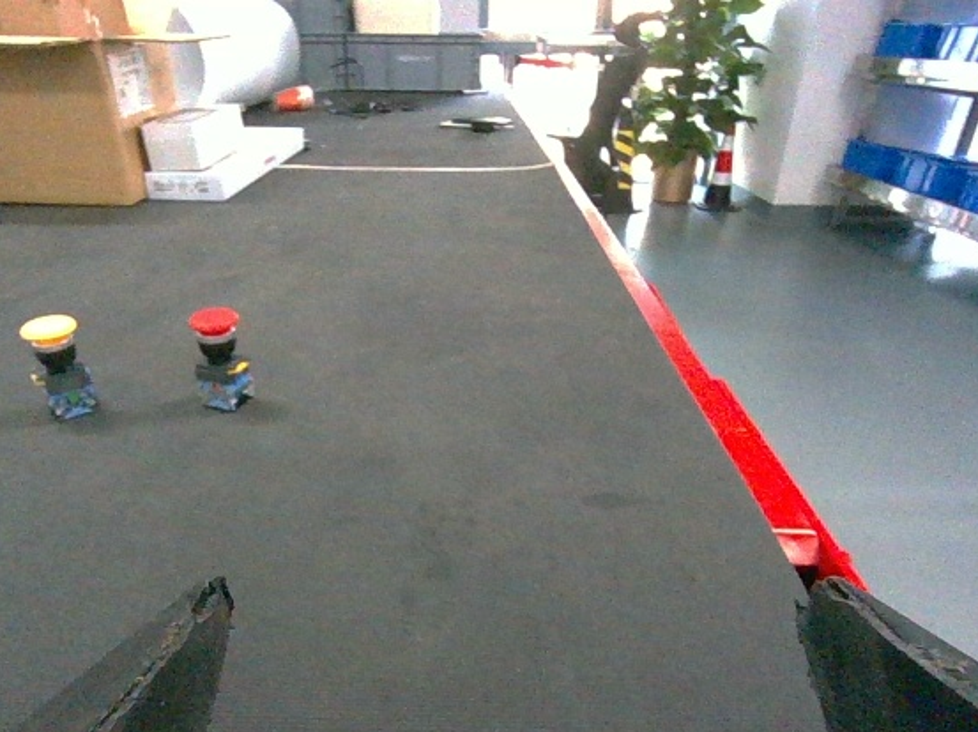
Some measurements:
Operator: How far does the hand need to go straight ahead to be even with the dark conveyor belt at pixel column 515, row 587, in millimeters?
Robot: Close to 239 mm.
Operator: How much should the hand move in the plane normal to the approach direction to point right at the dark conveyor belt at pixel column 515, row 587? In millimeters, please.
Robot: Shift 28 mm to the right and 212 mm down.
